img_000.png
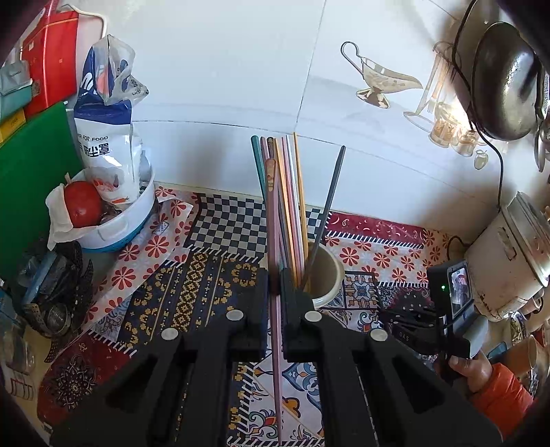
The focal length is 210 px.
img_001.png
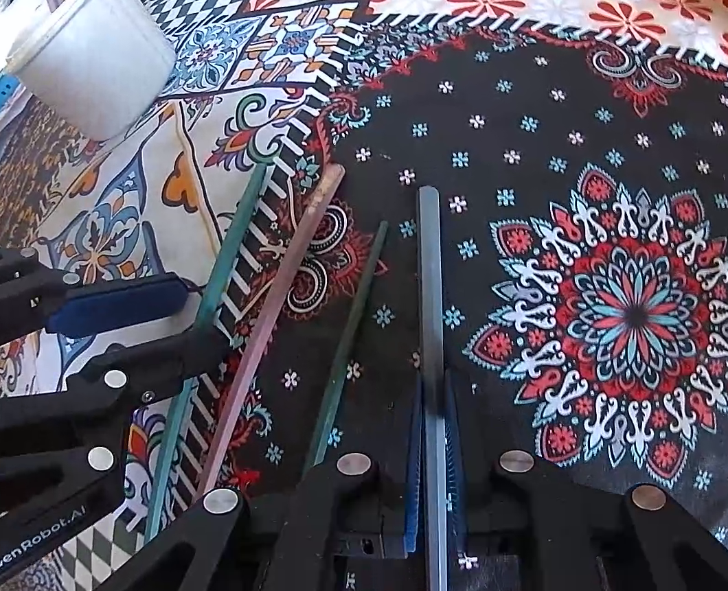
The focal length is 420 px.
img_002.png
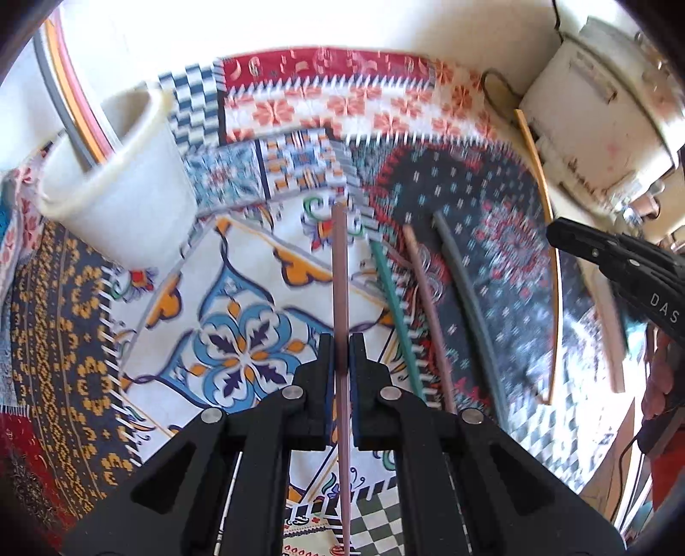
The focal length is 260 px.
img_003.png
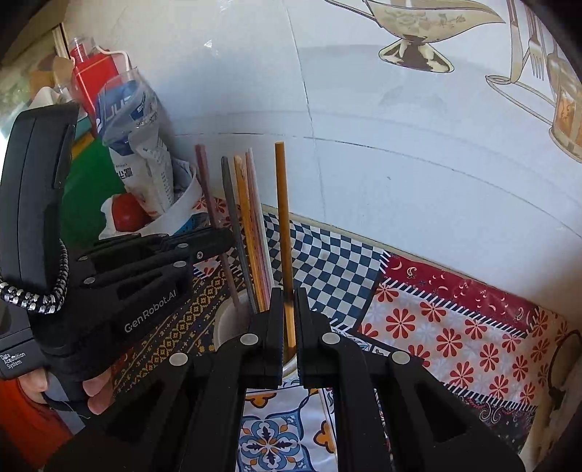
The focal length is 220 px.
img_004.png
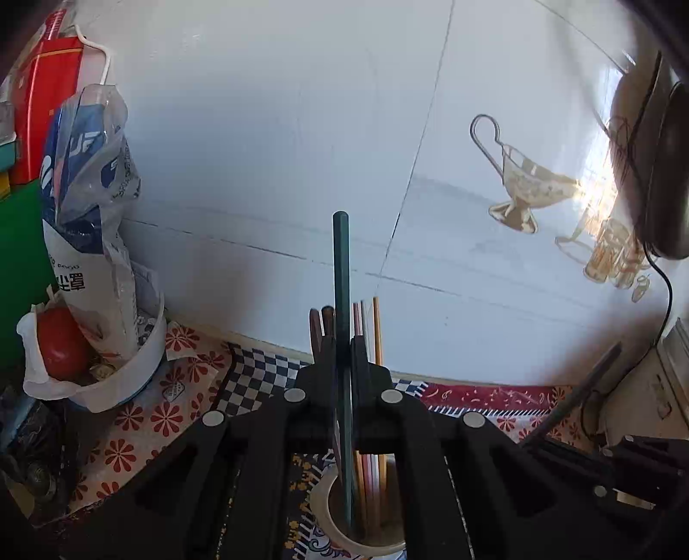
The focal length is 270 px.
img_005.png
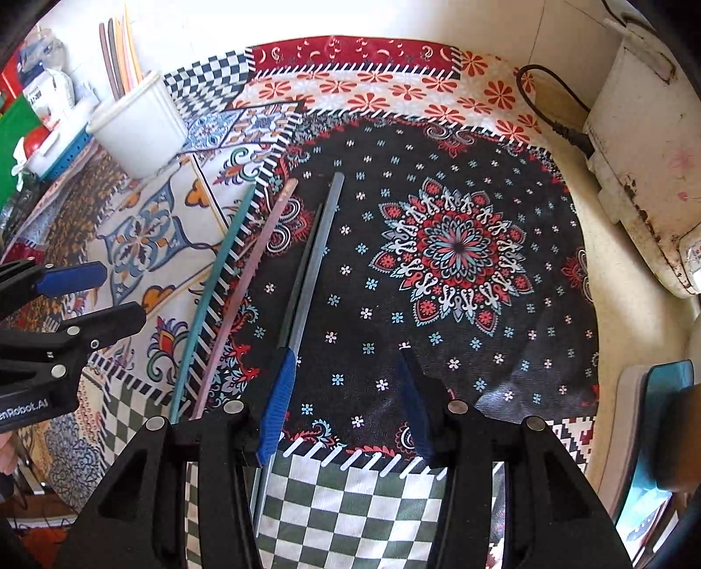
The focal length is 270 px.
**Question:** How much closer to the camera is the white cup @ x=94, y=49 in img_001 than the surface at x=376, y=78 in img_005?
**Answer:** 0.069m

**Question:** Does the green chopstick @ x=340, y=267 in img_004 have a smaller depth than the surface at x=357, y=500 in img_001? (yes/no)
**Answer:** no

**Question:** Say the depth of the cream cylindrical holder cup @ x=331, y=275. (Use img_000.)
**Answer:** 0.241m

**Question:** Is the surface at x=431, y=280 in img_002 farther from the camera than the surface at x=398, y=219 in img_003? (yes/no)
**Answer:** no

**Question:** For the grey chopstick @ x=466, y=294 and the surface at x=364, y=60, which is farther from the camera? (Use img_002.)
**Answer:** the surface at x=364, y=60

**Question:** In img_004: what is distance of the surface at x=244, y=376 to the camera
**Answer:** 0.304m

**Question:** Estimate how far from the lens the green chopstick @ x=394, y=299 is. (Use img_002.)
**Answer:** 0.165m

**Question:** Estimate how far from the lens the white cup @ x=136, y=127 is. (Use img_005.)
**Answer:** 0.155m

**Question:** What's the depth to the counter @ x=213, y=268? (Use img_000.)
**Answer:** 0.314m

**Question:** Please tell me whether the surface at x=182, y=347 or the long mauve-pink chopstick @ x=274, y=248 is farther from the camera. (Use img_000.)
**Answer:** the long mauve-pink chopstick @ x=274, y=248

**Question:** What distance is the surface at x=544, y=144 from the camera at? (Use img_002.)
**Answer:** 0.250m

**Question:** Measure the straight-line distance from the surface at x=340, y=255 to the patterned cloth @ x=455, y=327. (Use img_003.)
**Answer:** 0.193m

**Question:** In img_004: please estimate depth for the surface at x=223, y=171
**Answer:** 0.196m

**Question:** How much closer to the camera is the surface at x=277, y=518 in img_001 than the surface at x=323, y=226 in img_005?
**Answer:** 0.093m

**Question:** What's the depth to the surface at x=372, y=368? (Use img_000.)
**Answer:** 0.054m

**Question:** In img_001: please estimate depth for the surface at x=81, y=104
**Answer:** 0.192m

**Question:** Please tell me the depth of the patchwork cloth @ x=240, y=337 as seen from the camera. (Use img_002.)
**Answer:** 0.145m

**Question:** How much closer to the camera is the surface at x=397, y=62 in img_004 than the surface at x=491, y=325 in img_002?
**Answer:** 0.039m

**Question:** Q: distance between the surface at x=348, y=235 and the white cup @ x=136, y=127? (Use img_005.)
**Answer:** 0.219m

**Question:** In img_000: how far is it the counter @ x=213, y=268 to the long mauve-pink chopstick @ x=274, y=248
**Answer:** 0.213m

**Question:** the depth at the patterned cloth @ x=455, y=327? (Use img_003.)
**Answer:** 0.208m

